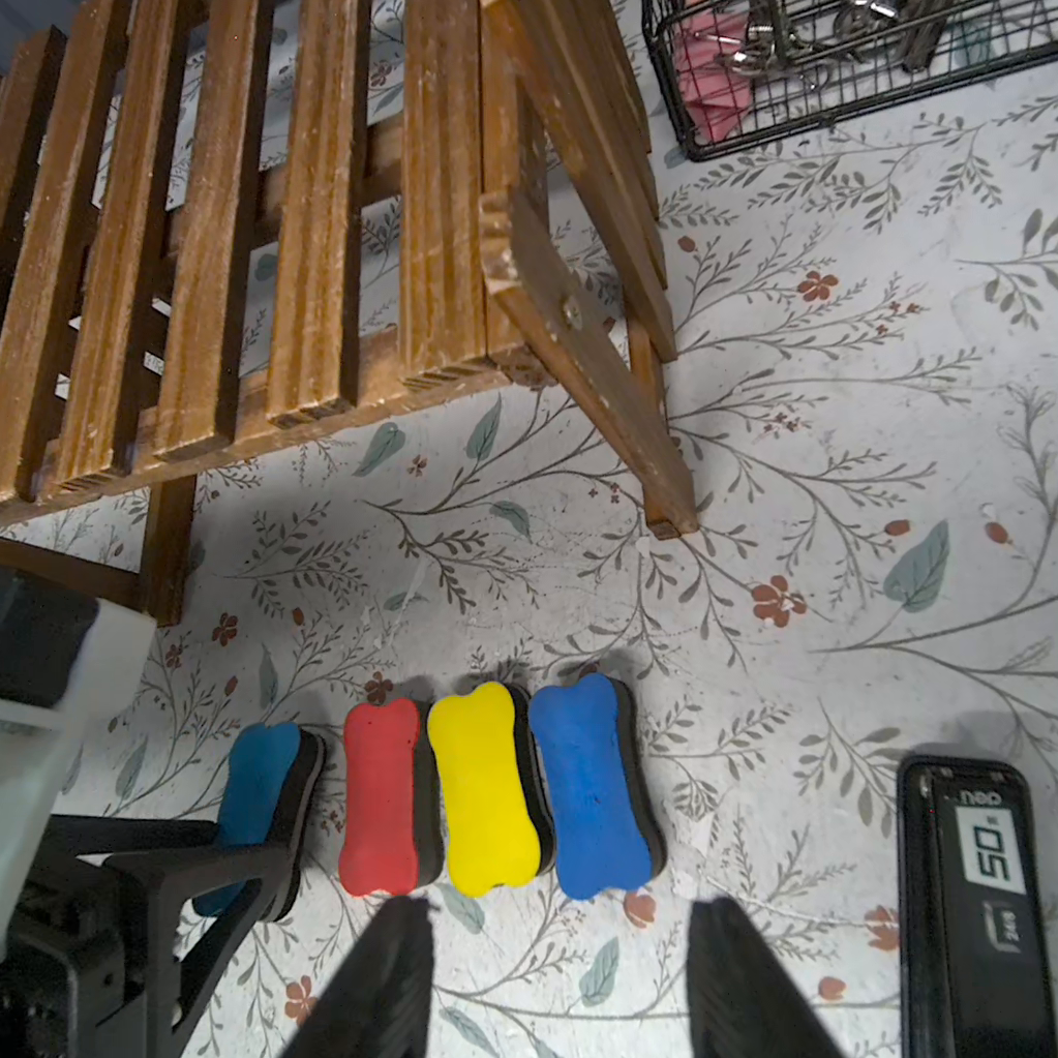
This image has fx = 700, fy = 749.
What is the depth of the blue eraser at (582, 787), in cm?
25.8
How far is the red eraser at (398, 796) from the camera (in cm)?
29.7
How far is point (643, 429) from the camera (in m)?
0.218
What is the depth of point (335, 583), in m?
0.353
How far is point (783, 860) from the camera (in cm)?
24.2
